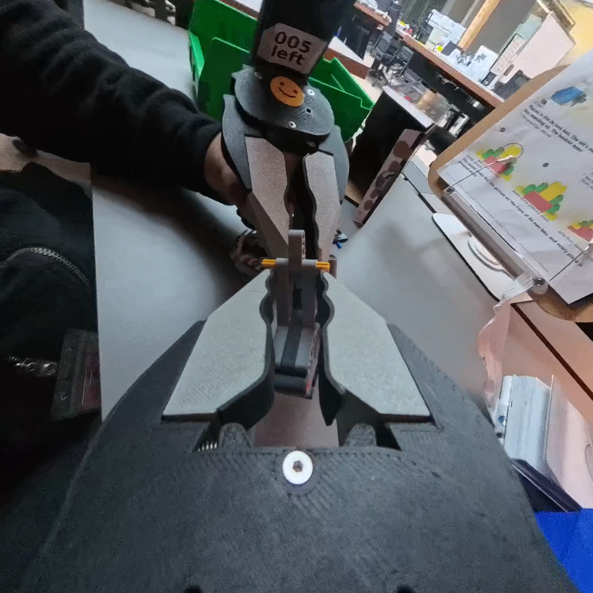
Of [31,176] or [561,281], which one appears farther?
[561,281]

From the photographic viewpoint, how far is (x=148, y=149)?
0.246 metres

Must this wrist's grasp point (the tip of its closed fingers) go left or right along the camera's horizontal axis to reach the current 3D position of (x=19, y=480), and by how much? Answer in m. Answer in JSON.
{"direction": "left", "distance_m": 0.215}

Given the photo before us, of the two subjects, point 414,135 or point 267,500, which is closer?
point 267,500

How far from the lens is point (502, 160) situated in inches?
15.18

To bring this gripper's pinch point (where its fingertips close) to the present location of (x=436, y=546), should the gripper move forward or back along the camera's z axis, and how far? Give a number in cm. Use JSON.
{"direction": "back", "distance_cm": 11.2}

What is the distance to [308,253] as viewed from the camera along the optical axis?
0.543ft

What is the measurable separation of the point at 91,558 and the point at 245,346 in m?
0.053

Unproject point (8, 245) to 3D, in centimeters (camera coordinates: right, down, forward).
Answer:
(-20.9, -3.7, 18.0)

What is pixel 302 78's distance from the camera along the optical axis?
0.619 feet

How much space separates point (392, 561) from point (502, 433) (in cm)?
30.9

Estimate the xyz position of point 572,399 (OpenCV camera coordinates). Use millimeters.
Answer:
(389, 146, 352)

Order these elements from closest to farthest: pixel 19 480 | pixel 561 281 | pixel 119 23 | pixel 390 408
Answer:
1. pixel 390 408
2. pixel 19 480
3. pixel 561 281
4. pixel 119 23

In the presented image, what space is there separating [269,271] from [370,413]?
8.5cm

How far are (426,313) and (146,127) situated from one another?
14.99 inches

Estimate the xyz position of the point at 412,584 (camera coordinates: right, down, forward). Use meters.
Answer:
(0.017, 0.043, 0.037)

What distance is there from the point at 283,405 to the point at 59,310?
196 mm

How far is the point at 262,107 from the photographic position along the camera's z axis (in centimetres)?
16.7

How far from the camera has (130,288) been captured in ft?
0.681

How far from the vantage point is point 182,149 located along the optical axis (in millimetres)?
242

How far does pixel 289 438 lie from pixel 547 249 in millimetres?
435

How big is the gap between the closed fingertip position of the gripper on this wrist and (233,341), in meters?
0.077

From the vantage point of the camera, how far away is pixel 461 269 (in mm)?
445

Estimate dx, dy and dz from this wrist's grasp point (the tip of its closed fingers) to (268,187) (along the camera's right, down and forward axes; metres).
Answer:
(-0.017, -0.055, 0.004)

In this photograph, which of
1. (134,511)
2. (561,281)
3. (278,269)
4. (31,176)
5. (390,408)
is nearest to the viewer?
(134,511)

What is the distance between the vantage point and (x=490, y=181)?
399 mm

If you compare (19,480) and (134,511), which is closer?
(134,511)
